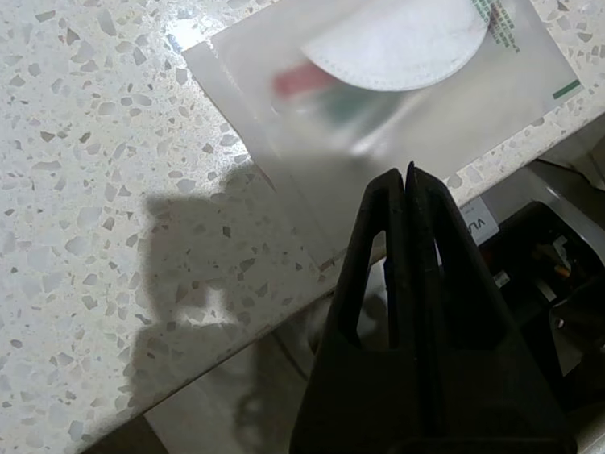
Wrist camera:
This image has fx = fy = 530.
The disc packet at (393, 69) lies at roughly fifteen centimetres from the camera.
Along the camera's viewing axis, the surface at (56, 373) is fifteen centimetres out.
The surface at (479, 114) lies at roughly fifteen centimetres from the camera.
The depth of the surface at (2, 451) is fifteen centimetres.
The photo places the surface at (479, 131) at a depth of fifteen centimetres.
